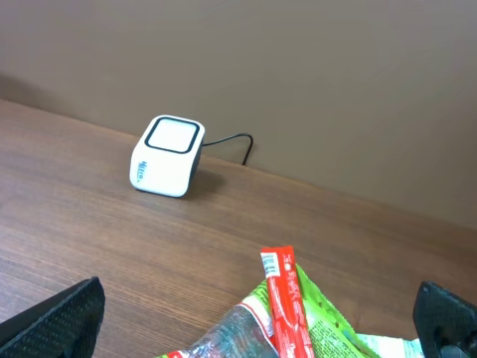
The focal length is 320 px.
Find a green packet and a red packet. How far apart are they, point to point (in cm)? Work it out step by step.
Green packet: at (238, 337), depth ≈ 26.4 cm
Red packet: at (285, 324), depth ≈ 26.7 cm
Offset across the image ≈ 4.0 cm
Depth offset = 26.7 - 26.4 = 0.3 cm
Total distance = sqrt(offset across the image^2 + depth offset^2) = sqrt(4.0^2 + 0.3^2) = 4.0 cm
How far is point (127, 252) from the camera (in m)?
0.365
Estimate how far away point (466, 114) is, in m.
0.529
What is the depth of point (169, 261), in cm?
36.6
